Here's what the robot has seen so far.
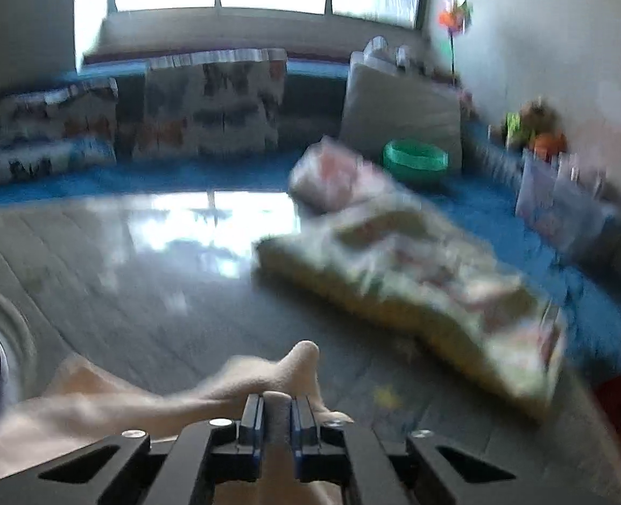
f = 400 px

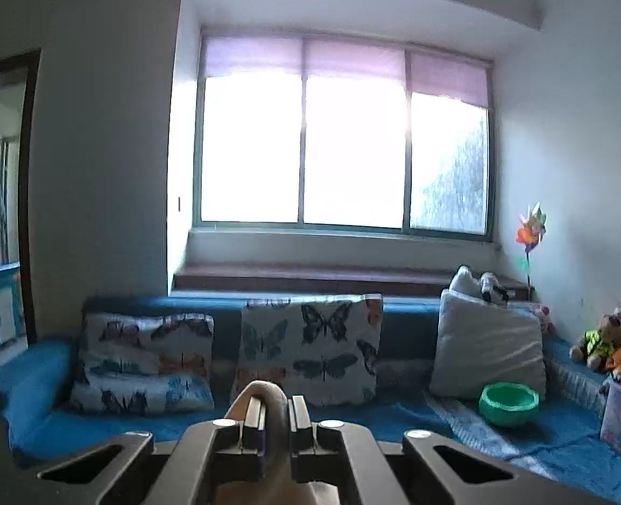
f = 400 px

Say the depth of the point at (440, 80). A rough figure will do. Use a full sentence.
The camera is separated from the point at (440, 80) by 2552 millimeters.

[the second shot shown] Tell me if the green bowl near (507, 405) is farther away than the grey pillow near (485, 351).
Nope

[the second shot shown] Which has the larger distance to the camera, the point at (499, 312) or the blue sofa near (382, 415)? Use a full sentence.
Between the point at (499, 312) and the blue sofa near (382, 415), the greater distance from the camera belongs to the point at (499, 312).

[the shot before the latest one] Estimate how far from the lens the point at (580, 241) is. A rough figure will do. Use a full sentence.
In camera coordinates, the point at (580, 241) has a depth of 1133 millimeters.

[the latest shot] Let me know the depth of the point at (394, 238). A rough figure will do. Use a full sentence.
From where the picture was taken, the point at (394, 238) is about 2497 millimeters away.

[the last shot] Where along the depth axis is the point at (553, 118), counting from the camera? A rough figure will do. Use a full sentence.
The z-distance from the camera to the point at (553, 118) is 1948 millimeters.

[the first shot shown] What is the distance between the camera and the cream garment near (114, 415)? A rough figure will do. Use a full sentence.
Along the camera's viewing axis, the cream garment near (114, 415) is 184 millimeters out.

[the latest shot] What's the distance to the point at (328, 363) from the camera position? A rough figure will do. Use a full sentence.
The point at (328, 363) is at a depth of 1596 millimeters.

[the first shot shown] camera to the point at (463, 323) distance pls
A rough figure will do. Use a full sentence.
The photo places the point at (463, 323) at a depth of 297 millimeters.

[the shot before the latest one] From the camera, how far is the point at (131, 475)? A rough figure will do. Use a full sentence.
Along the camera's viewing axis, the point at (131, 475) is 64 millimeters out.

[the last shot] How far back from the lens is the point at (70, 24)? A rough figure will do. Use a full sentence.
The distance between the lens and the point at (70, 24) is 1619 millimeters.

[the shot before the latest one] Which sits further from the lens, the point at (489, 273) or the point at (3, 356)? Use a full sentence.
Of the point at (3, 356) and the point at (489, 273), the one farther from the camera is the point at (489, 273).

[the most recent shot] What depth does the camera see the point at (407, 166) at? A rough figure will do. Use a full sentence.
In camera coordinates, the point at (407, 166) has a depth of 2613 millimeters.

